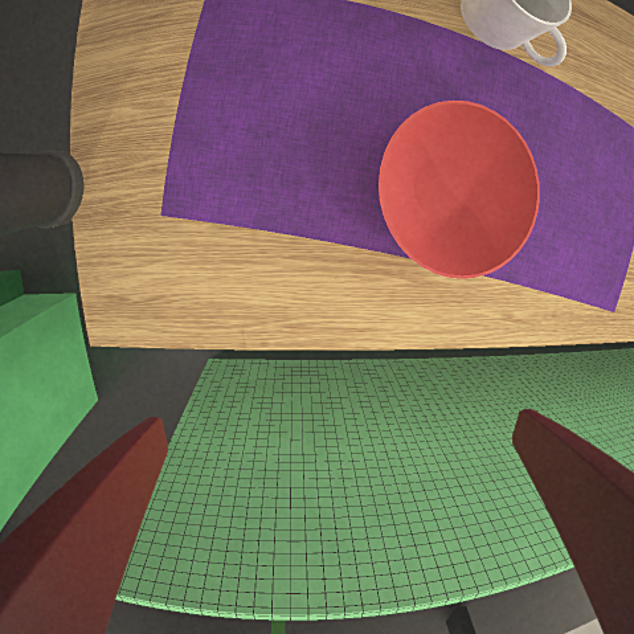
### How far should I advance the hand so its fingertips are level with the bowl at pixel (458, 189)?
0.297m or so.

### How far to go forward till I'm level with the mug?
Still 0.233m.

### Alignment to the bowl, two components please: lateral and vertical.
Needs 0.148m right and 0.081m up to point at the bowl.

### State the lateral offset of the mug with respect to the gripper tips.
For the mug: 0.191m right.

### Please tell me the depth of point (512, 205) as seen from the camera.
The depth is 0.338m.

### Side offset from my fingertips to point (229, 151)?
It's 0.092m left.

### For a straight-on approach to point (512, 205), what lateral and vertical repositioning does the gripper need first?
Shift 0.202m right and 0.070m up.

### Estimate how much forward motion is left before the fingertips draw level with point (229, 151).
Approx. 0.292m.

